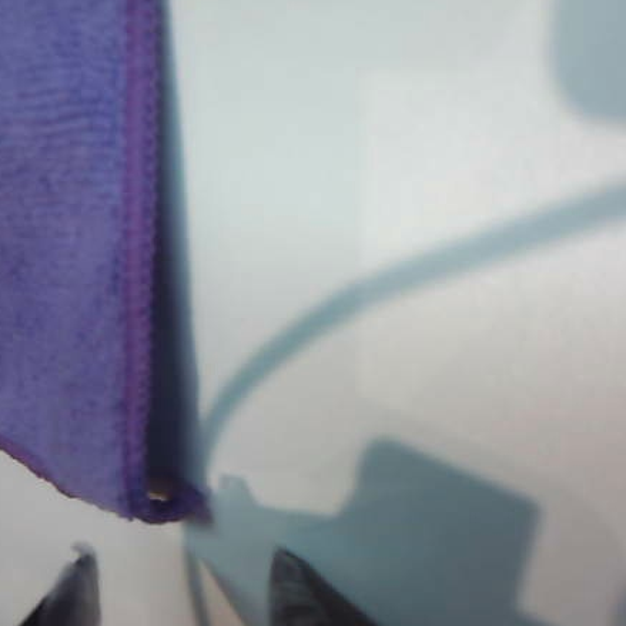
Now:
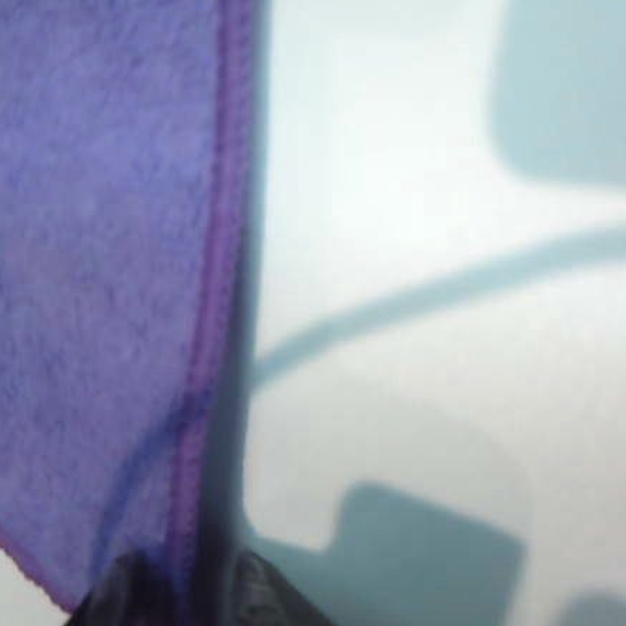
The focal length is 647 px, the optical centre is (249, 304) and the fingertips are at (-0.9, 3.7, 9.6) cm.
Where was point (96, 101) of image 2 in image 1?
[20, 4]
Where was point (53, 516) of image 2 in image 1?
[44, 413]
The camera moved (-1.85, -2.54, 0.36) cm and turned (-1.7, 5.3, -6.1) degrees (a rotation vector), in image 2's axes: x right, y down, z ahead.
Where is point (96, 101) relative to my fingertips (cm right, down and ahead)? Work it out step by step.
Same point in image 1: (20, 4)
Lens distortion: small
Without the rotation = (20, 4) rotated by (1.7, -5.3, 6.1) degrees = (-17, -58)
Parallax in y = -58 - 101 = -159 px
Pixels from centre = -58 - 304 = -362 px
Depth = (focal length · move down - pixels from centre · move ahead) / parallax = (647 · (-2.54) - (-362) · 0.36) / (-159) = (-1643.38 - (-130.32)) / (-159) = -1513.06 / (-159) = 9.5 cm
Right of the camera = (x - centre x) · depth / focal length = (96 - 249) · 9.5 / 647 = -2.2 cm
Down from the camera = (y - centre y) · depth / focal length = (101 - 304) · 9.5 / 647 = -3.0 cm
From the fingertips = (right, down, depth) - fingertips = (-2.2, -3.0, 9.5) - (-0.9, 3.7, 9.6) = (-1.3, -6.7, -0.1) cm
If I closed now, would that point be between the fingertips? no
